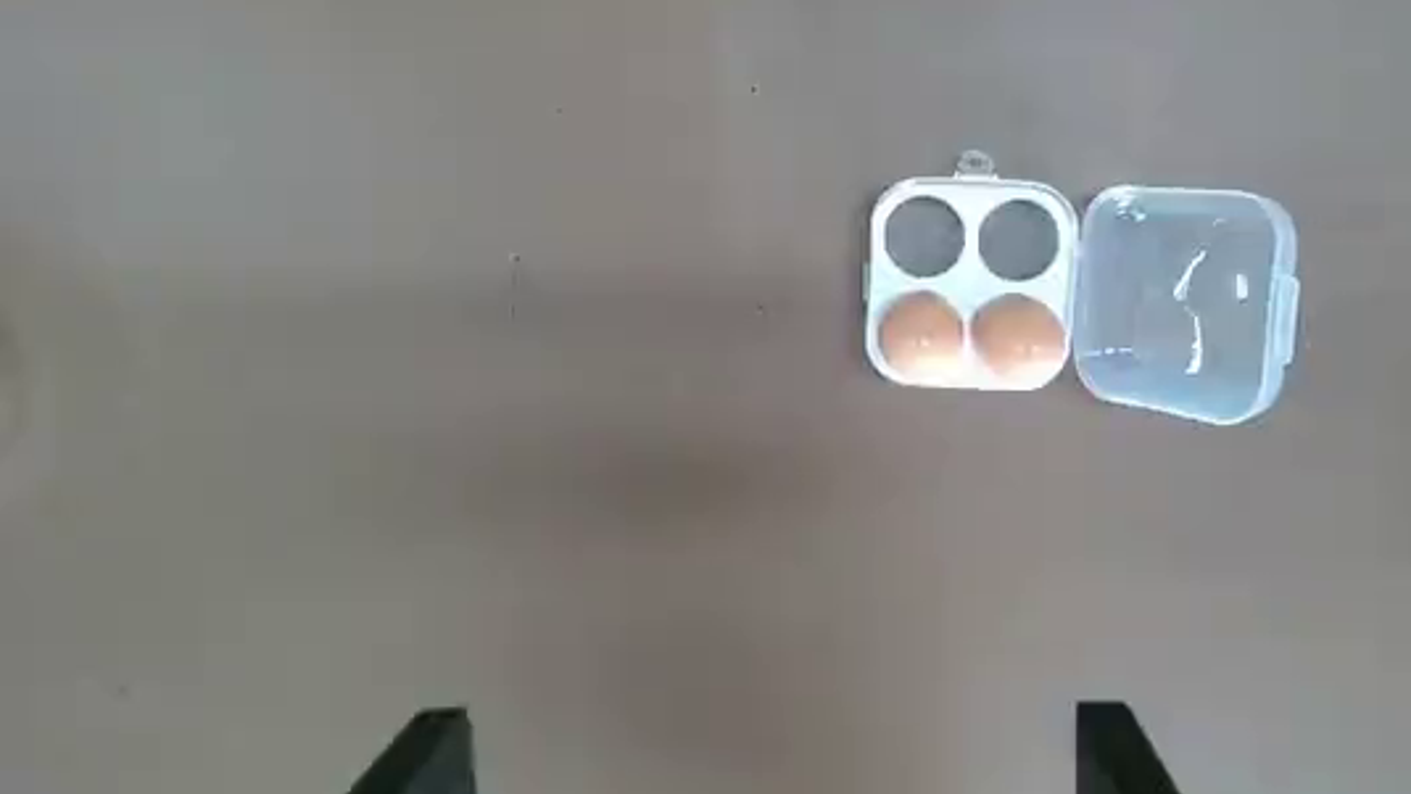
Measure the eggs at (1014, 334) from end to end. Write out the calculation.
Physical size ≈ 4.7 cm
Opposite edges: (992, 304), (1049, 380)
Apparent size = √((1049 - 992)² + (380 - 304)²) = 95 px
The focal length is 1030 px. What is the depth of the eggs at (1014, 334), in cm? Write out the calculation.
Distance = focal length × physical size / apparent size = 1030 × 4.7 / 95 = 51.0 cm
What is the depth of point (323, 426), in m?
0.577
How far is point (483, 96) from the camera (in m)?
0.542
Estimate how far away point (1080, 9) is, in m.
0.519
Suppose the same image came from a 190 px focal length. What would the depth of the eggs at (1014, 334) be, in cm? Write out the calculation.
Distance = focal length × physical size / apparent size = 190 × 4.7 / 95 = 9.4 cm
